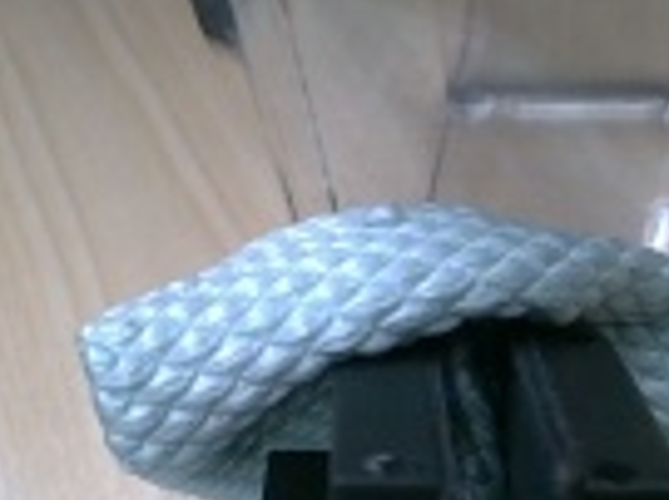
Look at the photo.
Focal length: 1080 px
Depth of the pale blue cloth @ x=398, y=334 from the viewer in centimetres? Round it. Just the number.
9
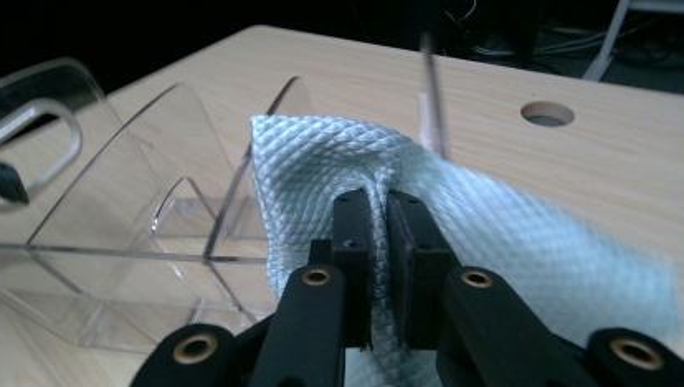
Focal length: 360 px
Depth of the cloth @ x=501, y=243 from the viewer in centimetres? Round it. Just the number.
10
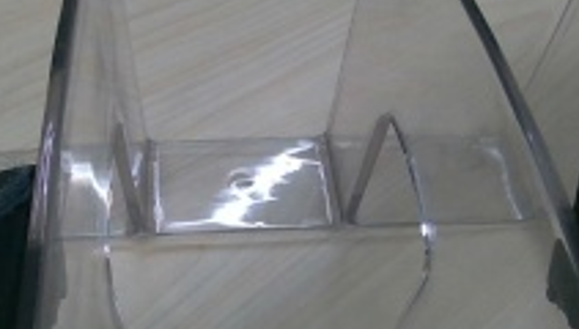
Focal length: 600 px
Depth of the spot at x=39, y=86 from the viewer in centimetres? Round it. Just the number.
28
